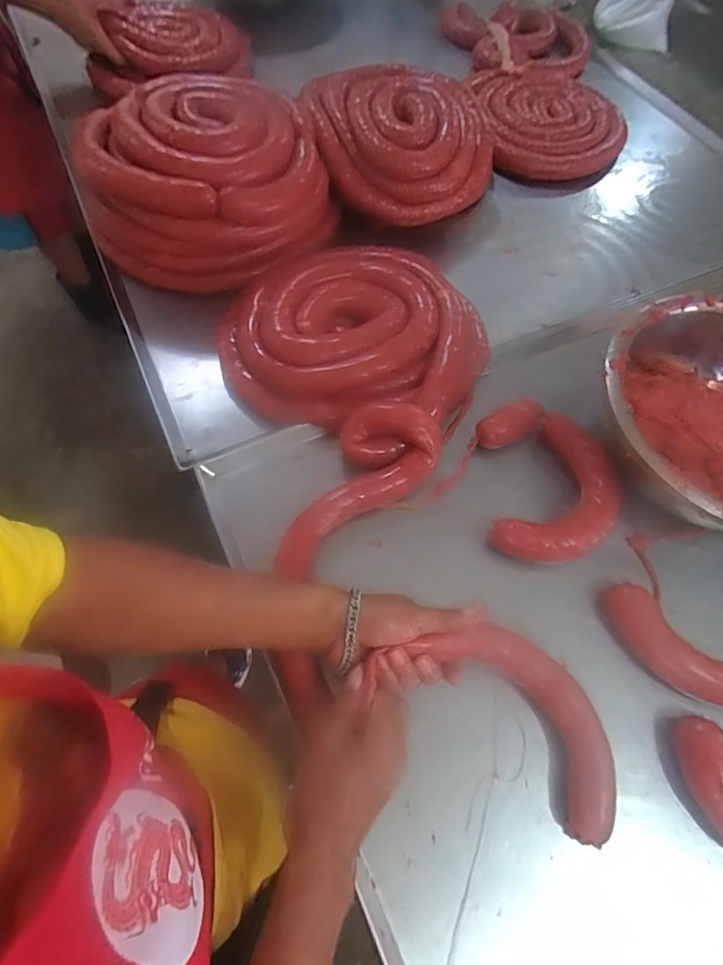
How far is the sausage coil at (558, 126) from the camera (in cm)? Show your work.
Endpoints: (486, 126), (626, 126)
Real span ~ 25.3 cm
Apparent span = 626 - 486 = 140 px
Focal length ~ 480 px
Depth = focal length * real span / apparent span = 480 * 25.3 / 140 = 86.7 cm
